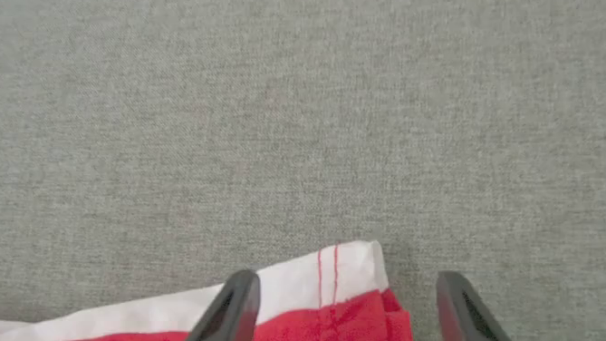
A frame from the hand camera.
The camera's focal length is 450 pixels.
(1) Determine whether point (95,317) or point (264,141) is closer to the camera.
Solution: point (95,317)
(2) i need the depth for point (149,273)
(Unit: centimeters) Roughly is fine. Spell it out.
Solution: sixteen centimetres
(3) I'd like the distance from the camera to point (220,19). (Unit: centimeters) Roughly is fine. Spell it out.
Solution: twenty centimetres
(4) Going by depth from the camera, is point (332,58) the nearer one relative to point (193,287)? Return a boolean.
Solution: false
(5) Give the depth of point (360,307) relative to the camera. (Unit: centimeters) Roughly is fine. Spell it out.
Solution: twelve centimetres
